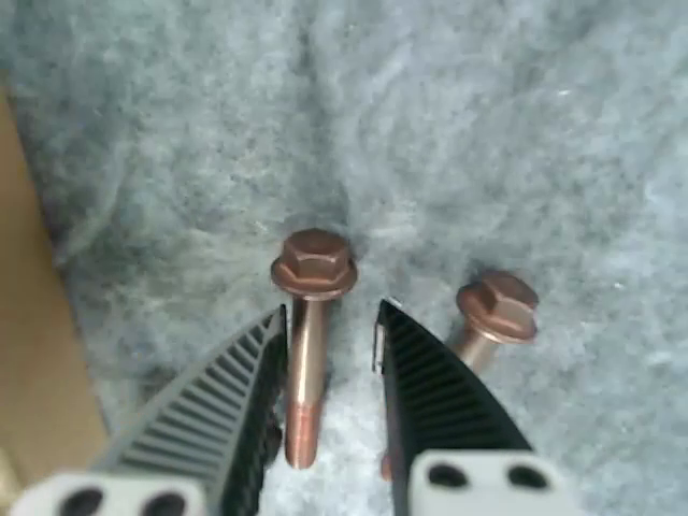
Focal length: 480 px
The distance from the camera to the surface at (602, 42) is 3.7 inches.
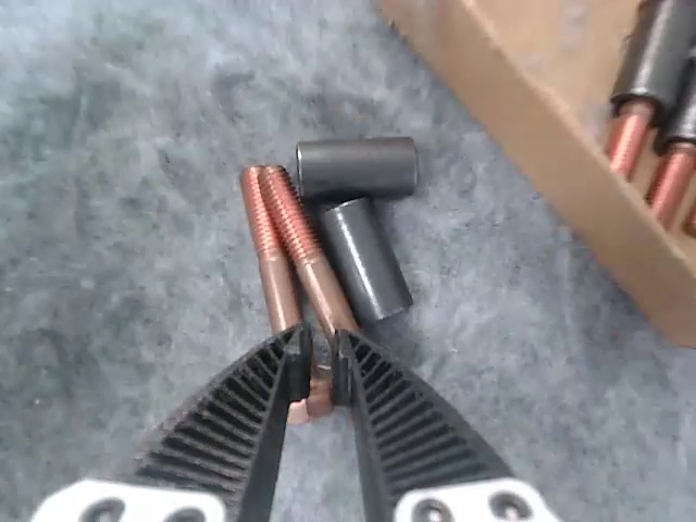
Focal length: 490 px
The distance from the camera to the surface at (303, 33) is 6.1 inches.
